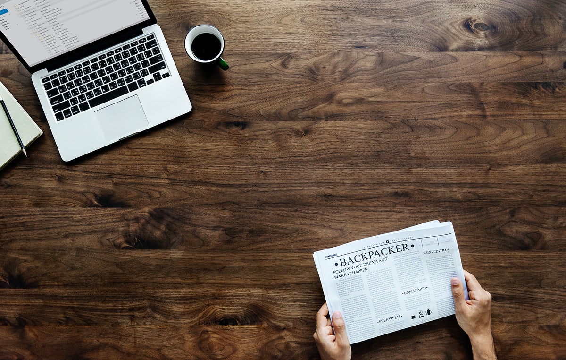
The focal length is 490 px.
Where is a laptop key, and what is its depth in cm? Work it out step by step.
Position in the image: (108, 96)
Edge pixels: (88, 104), (127, 88)
Size in pixels = sqrt((127 - 88)^2 + (104 - 88)^2) = 42 px
Physical size ≈ 9.3 cm
Distance from the camera = focal length * physical size / size in pixels = 490 * 9.3 / 42 = 108.5 cm
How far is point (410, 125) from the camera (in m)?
1.113
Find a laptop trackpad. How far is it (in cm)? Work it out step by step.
Position in the image: (121, 118)
Edge pixels: (100, 126), (142, 110)
Size in pixels = sqrt((142 - 100)^2 + (126 - 110)^2) = 45 px
Physical size ≈ 10.2 cm
Distance from the camera = focal length * physical size / size in pixels = 490 * 10.2 / 45 = 111.1 cm
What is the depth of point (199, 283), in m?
1.105
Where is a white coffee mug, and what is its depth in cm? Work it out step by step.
Position in the image: (205, 45)
Edge pixels: (190, 29), (227, 69)
Size in pixels = sqrt((227 - 190)^2 + (69 - 29)^2) = 54 px
Physical size ≈ 12.2 cm
Distance from the camera = focal length * physical size / size in pixels = 490 * 12.2 / 54 = 110.7 cm
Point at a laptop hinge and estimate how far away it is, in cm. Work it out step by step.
Position in the image: (94, 49)
Edge pixels: (47, 68), (141, 30)
Size in pixels = sqrt((141 - 47)^2 + (68 - 30)^2) = 101 px
Physical size ≈ 22.6 cm
Distance from the camera = focal length * physical size / size in pixels = 490 * 22.6 / 101 = 109.6 cm
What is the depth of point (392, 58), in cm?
112.2
